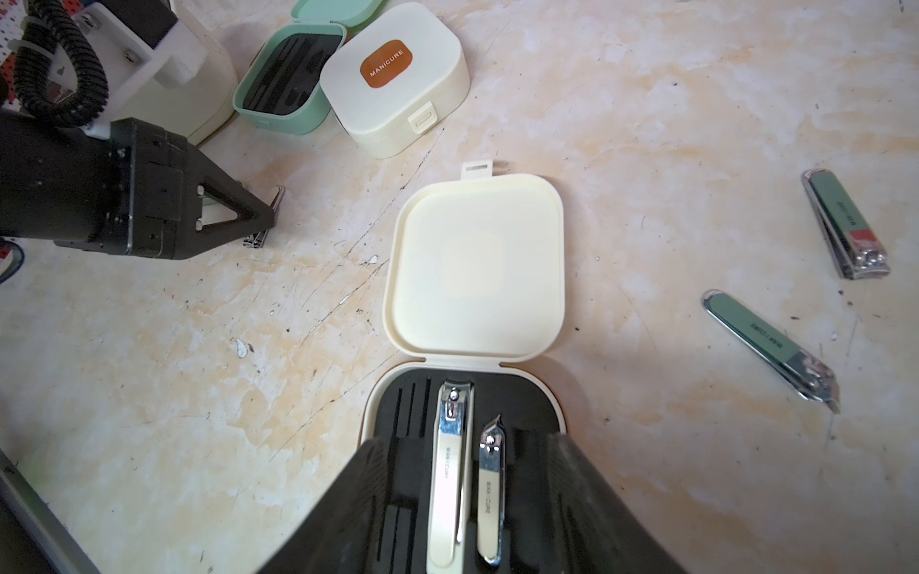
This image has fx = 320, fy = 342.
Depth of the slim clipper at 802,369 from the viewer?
Along the camera's viewing axis, the slim clipper at 802,369 is 0.142 metres out.
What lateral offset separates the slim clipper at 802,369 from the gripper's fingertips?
With respect to the gripper tips, the lateral displacement of the slim clipper at 802,369 is 0.150 metres right.
